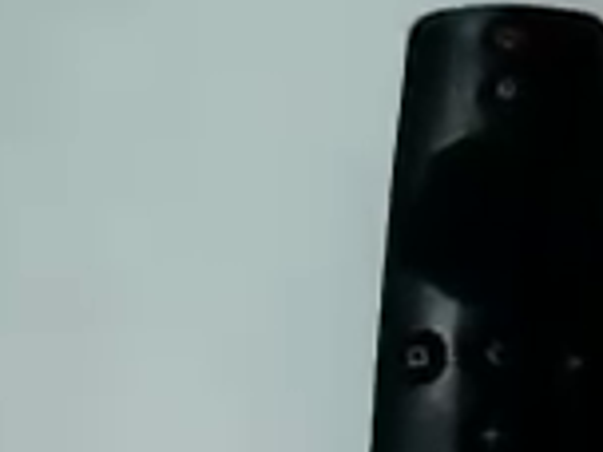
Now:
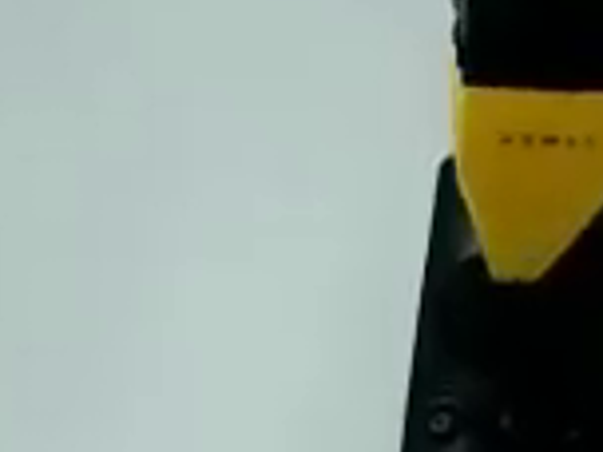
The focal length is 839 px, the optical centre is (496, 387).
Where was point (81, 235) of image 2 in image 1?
[176, 103]
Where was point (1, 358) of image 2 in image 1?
[111, 262]
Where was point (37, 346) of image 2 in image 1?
[154, 242]
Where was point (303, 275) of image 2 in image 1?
hidden
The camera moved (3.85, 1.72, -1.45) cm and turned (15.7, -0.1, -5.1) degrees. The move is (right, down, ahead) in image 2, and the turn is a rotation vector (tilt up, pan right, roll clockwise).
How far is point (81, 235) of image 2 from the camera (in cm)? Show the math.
Match in image 1: (176, 103)
Lens distortion: too large to triangulate
Depth ≈ 18.4 cm
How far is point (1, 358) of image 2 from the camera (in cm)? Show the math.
Match in image 1: (111, 262)
Lens distortion: too large to triangulate
Depth ≈ 16.8 cm
